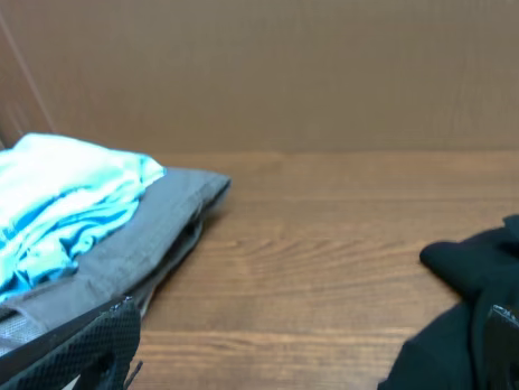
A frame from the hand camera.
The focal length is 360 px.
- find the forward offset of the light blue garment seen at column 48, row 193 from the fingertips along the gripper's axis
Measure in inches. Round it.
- About 8 in along the axis.
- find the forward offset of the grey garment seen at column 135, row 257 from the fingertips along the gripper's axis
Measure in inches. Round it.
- About 7 in along the axis.
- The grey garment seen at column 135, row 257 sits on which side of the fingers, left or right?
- Looks like left.
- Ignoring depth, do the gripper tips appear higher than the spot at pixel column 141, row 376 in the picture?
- Yes.
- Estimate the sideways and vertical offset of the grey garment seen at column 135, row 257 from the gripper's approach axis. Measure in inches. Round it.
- To line the gripper up with the grey garment seen at column 135, row 257 in its own frame, it should move 6 in to the left and 4 in down.
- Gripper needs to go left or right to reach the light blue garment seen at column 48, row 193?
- Hmm, left.
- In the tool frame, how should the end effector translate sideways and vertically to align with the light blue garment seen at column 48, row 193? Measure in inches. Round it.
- It's 9 in to the left and 3 in down in the gripper's frame.
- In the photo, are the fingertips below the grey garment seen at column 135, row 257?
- Yes.
